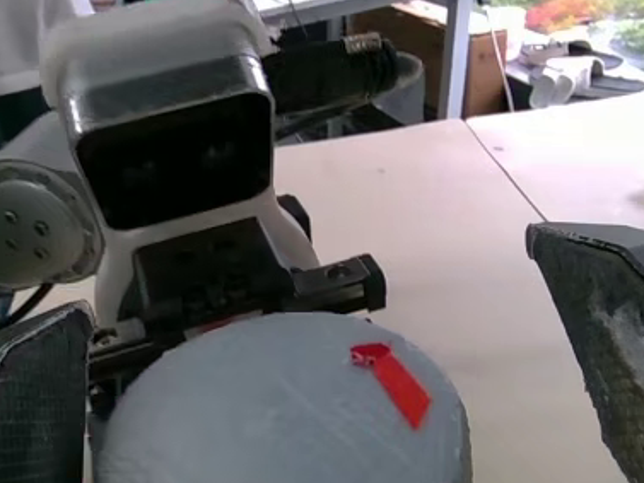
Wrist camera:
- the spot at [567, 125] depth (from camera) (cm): 62.8
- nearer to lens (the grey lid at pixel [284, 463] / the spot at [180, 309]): grey lid at pixel [284, 463]
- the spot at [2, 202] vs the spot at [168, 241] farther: spot at [2, 202]
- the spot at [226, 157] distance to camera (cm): 14.7
